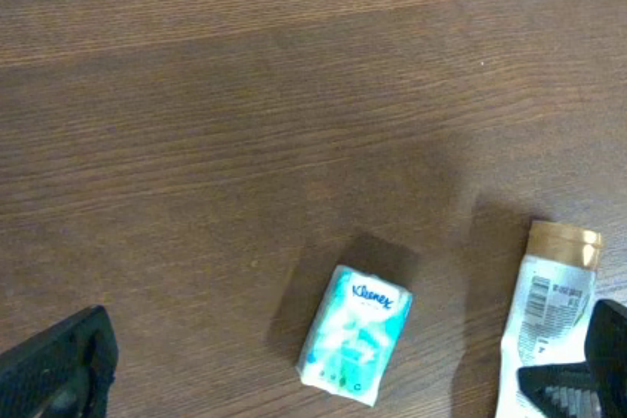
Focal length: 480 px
Operator: Relative to my fingertips, how far to the side is the printed barcode?
Robot: 12.8 cm right
Operator: 10 cm forward along the gripper axis — would that still leave it short of the printed barcode? Answer yes or no.
Robot: Yes
